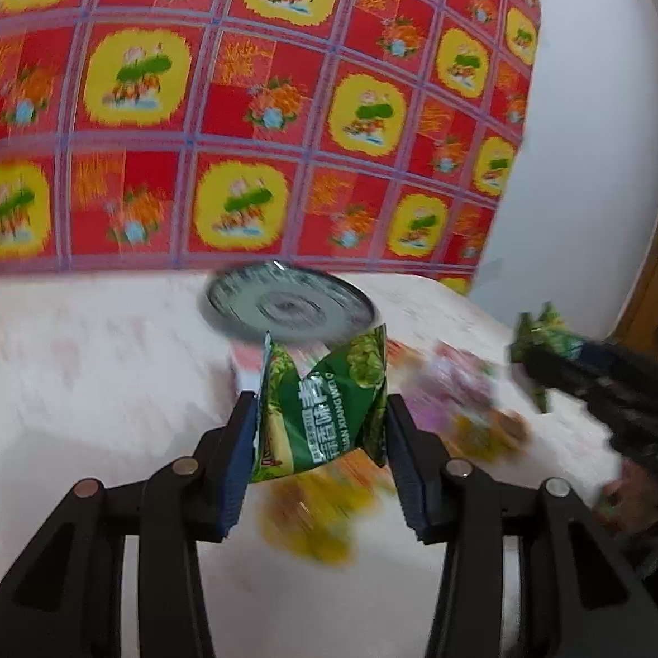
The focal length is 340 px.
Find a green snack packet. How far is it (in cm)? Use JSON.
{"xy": [324, 418], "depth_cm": 11.9}
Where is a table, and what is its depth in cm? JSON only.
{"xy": [53, 407], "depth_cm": 17.1}
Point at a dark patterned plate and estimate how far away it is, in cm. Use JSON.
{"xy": [288, 306], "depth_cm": 35.5}
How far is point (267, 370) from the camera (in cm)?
12.2
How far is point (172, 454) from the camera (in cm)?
17.5
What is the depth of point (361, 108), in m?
0.387
